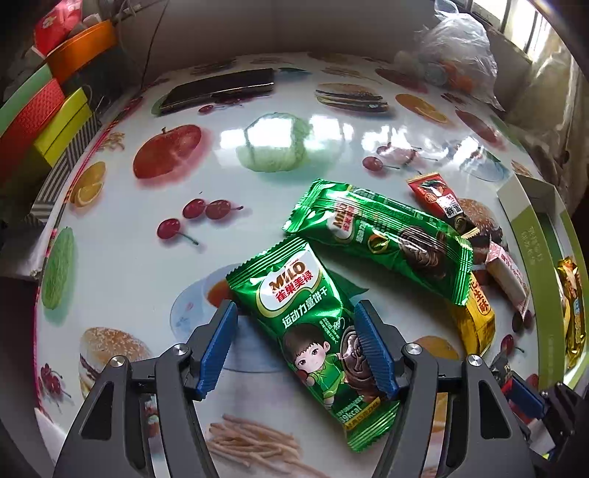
How far off is the fruit-print table @ (295,121) from whoever took this picture?
A) 20.4 cm B) 41.2 cm
A)
checking depth order, the phone @ (217,90) or point (257,364) nearer the camera?
A) the phone @ (217,90) B) point (257,364)
B)
What's the depth of point (393,184) in this frame?
A) 65.3 cm B) 26.4 cm C) 41.5 cm D) 16.8 cm
D)
Need to know the nearer one: point (223,98) or point (183,160).
A) point (183,160) B) point (223,98)
A)
Need depth of point (330,71) from the camera.
A) 56.6 cm B) 117.6 cm C) 13.1 cm D) 27.3 cm
D)
Estimate how far from the lens point (421,223) is.
A) 20.5 cm B) 32.6 cm C) 8.1 cm D) 12.9 cm
D)
